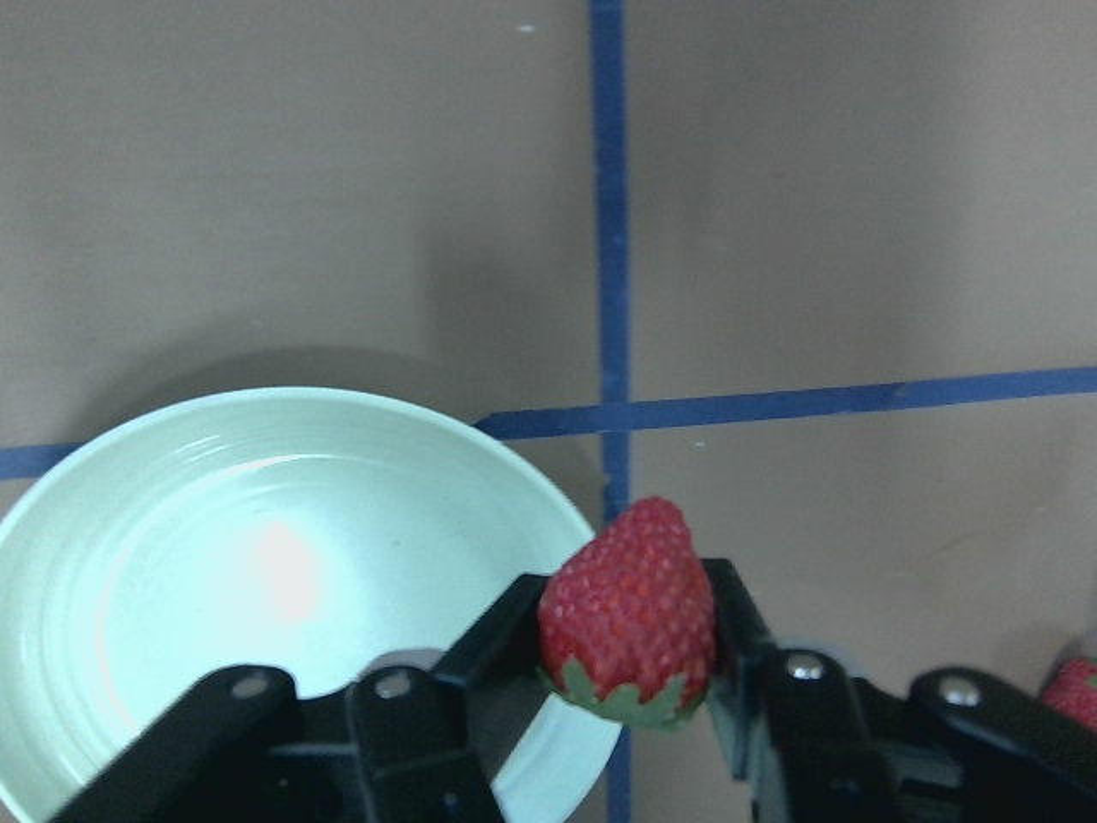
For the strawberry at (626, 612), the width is 1.2 in.
